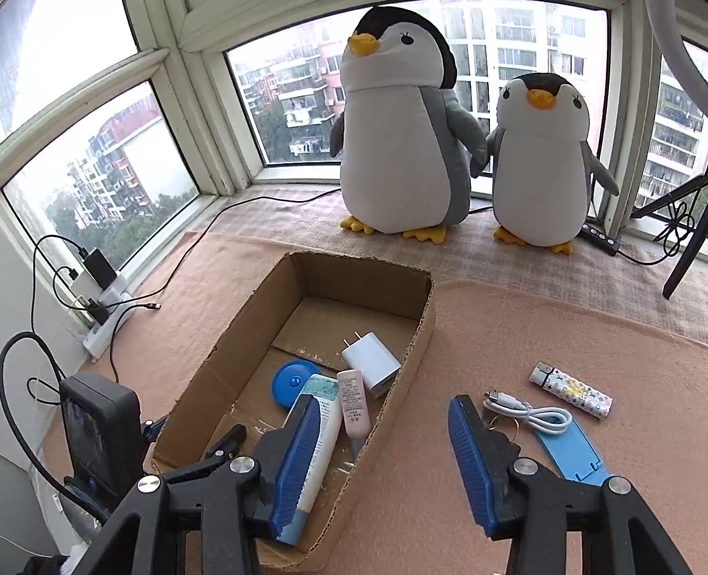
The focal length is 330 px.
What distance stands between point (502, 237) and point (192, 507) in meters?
0.41

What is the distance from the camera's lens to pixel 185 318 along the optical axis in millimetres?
420

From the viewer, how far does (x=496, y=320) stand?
30.5cm

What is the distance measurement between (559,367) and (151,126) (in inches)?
30.32

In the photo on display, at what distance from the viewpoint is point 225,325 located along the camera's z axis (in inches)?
15.28

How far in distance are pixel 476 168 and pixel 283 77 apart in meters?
0.40

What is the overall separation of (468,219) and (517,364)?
23.5 centimetres

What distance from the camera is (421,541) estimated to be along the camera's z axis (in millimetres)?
183

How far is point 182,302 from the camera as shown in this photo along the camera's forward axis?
0.45 m

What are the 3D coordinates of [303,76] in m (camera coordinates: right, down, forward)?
(-0.095, -0.373, 0.489)

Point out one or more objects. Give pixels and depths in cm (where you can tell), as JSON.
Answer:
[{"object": "blue stand", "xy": [573, 454], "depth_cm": 19.0}, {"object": "white cable", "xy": [533, 414]}, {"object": "tan carpeted window ledge", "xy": [648, 374]}, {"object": "smaller pink tube", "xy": [354, 403], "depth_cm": 24.3}, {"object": "white charger plug", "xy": [371, 364], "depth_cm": 26.8}, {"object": "patterned lighter", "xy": [573, 390], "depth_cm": 22.2}]

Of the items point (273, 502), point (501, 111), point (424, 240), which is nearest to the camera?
point (273, 502)

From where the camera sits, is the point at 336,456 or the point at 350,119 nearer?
the point at 336,456

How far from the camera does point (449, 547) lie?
0.573ft

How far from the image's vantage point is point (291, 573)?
0.593ft

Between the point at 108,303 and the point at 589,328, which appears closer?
the point at 589,328

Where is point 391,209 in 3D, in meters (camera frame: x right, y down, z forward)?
(0.046, -0.098, 0.404)

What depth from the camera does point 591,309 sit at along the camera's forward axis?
0.919 feet
